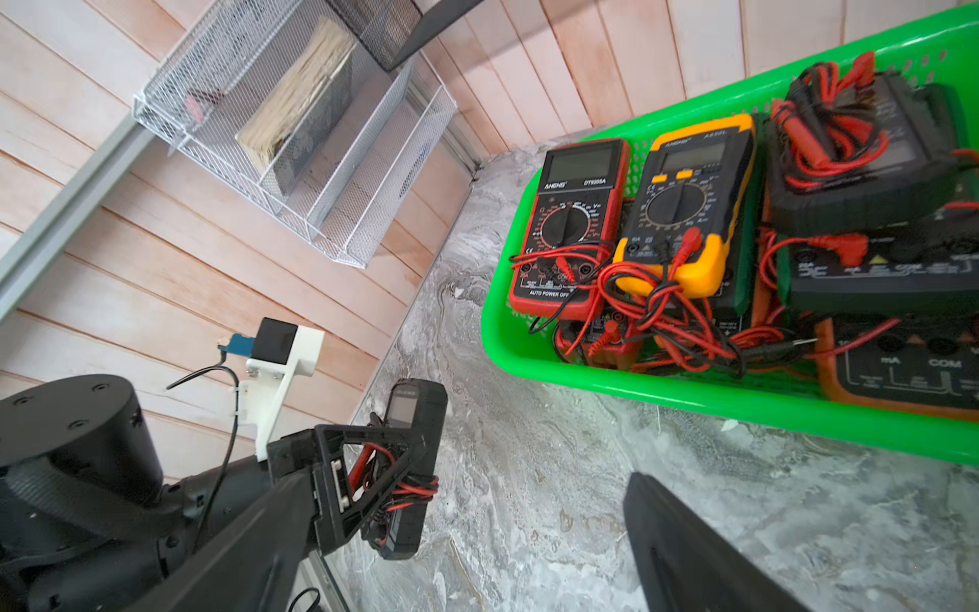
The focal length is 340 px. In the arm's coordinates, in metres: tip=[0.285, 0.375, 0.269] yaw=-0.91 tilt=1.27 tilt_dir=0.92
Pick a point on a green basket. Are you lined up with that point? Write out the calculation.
Green basket: pixel (770, 406)
Where the gripper would land, going straight down: (695, 573)
Offset right in the image ≈ 0.082 m
Offset up in the image ≈ 0.059 m
Image right, in the arm's axes = (cos(yaw), sin(yaw)) = (cos(-0.91), sin(-0.91)) = (0.614, -0.790)
Image up, in the arm's axes = (-sin(yaw), cos(yaw)) = (0.790, 0.614)
Move = offset right · image right + offset up · image up = 0.082 · (0.614, -0.790) + 0.059 · (0.790, 0.614) = (0.097, -0.029) m
Target = tip + move = (0.285, 0.375) + (0.097, -0.029) = (0.382, 0.346) m
Length of the move = √(0.097² + (-0.029)²) = 0.101 m
Lined up (within 0.02 m)? 0.101 ≥ 0.02, so no
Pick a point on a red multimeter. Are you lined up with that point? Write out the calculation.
Red multimeter: pixel (586, 169)
Where the gripper would land, going straight down: (695, 573)
Offset right in the image ≈ 0.041 m (measured parallel to the ground, though from here the point appears left of the landing spot)
Offset up in the image ≈ 0.302 m
Image right, in the arm's axes = (cos(yaw), sin(yaw)) = (cos(-0.91), sin(-0.91)) = (0.614, -0.790)
Image up, in the arm's axes = (-sin(yaw), cos(yaw)) = (0.790, 0.614)
Move = offset right · image right + offset up · image up = 0.041 · (0.614, -0.790) + 0.302 · (0.790, 0.614) = (0.264, 0.153) m
Target = tip + move = (0.285, 0.375) + (0.264, 0.153) = (0.549, 0.528) m
Length of the move = √(0.264² + 0.153²) = 0.305 m
Lined up (within 0.02 m)? 0.305 ≥ 0.02, so no
